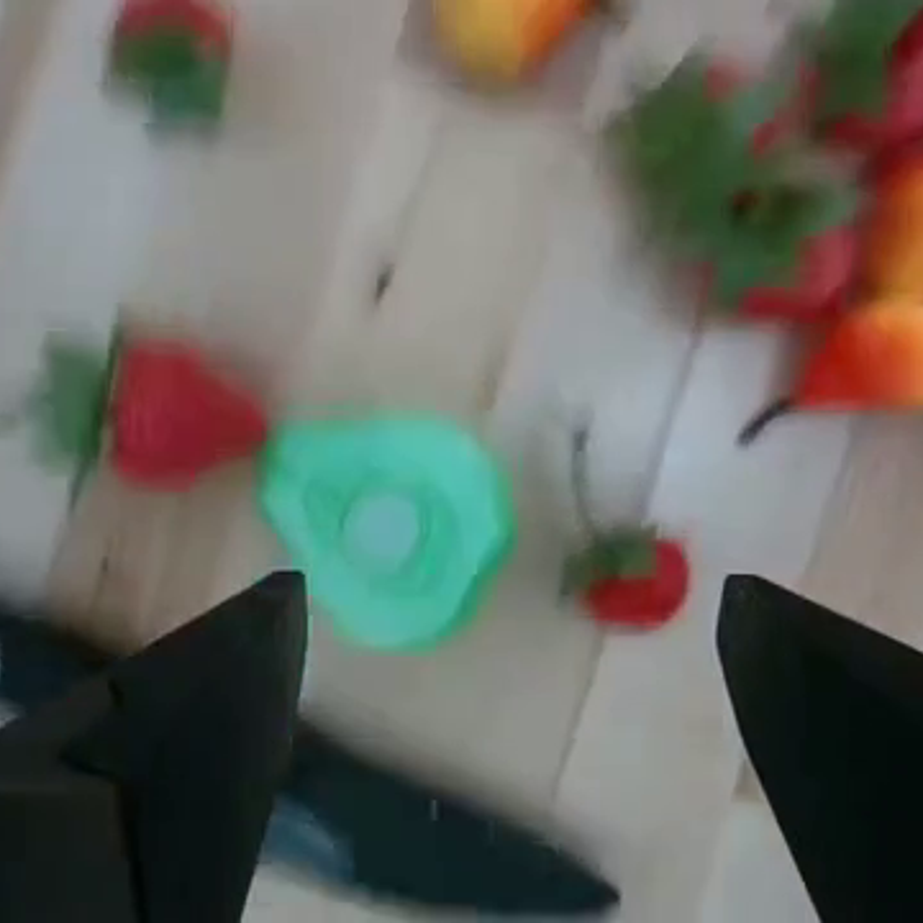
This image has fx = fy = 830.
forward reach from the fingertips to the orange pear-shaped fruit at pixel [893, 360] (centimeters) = 8
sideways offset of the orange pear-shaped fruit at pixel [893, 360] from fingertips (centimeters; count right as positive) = +9
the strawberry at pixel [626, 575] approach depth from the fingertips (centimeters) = 7
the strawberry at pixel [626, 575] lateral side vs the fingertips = right
